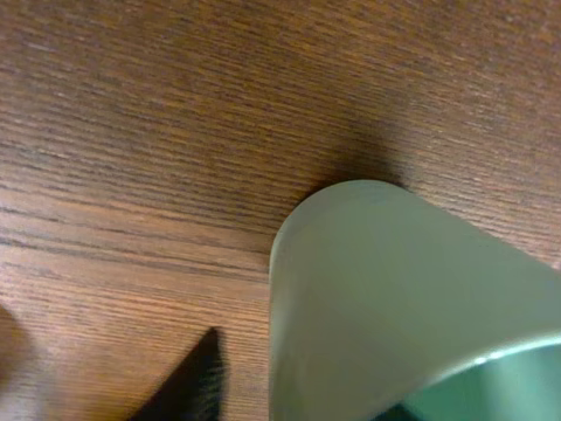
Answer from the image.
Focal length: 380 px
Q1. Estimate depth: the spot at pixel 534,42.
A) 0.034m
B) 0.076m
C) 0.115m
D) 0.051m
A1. C

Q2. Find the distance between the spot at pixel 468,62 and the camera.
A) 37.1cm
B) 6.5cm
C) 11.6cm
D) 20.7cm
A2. C

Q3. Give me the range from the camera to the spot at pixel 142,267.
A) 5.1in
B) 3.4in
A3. A

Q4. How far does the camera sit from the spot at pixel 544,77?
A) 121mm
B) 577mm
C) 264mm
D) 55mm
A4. A

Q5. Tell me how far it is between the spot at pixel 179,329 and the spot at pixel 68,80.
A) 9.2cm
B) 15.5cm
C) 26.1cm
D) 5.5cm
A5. A

